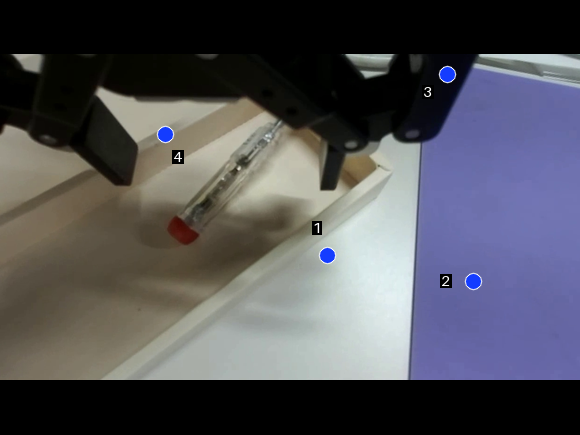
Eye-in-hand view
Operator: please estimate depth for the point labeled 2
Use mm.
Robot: 181
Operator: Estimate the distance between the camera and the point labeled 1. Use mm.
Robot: 184
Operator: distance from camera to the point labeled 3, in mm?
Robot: 83
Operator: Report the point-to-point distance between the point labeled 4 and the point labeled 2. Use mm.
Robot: 181
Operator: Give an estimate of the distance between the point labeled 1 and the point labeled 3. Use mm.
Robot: 116
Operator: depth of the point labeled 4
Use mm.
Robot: 185
